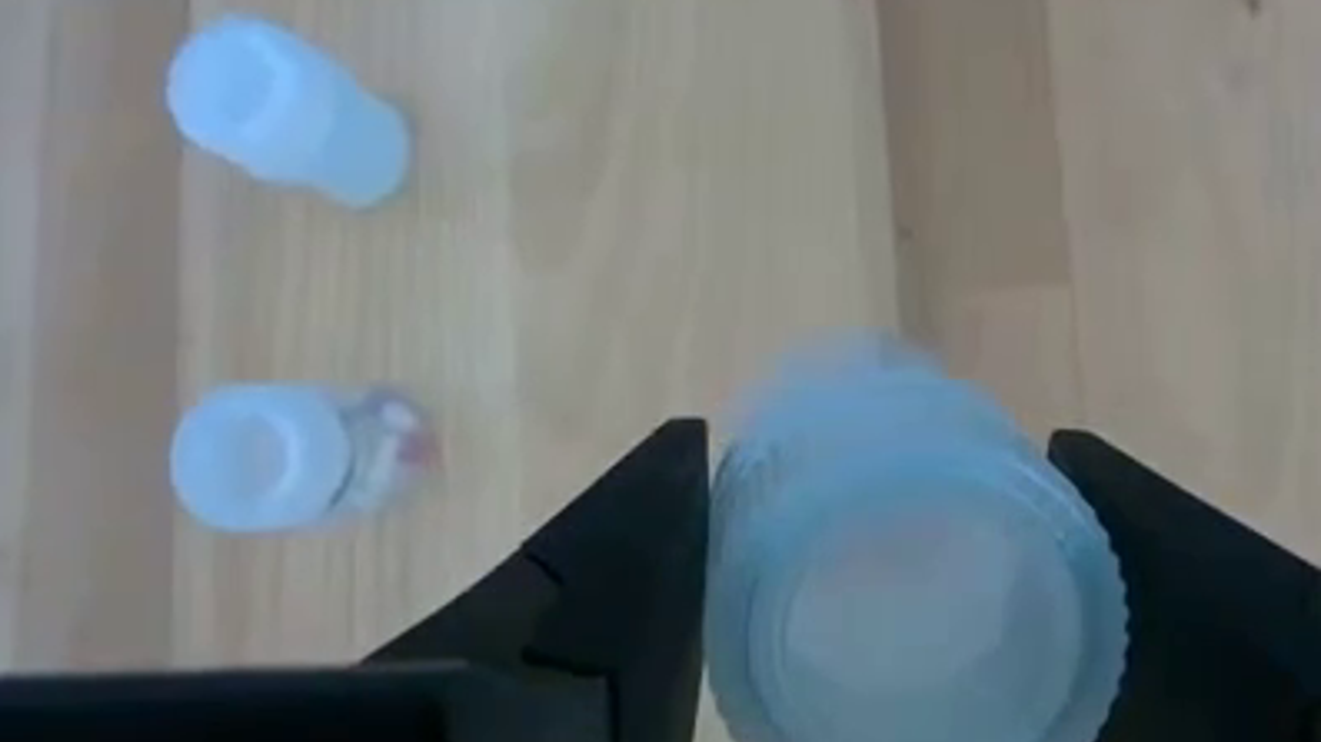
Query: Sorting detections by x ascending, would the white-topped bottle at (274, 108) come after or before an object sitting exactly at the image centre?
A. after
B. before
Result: B
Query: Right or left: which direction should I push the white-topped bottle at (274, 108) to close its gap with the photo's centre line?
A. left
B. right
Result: B
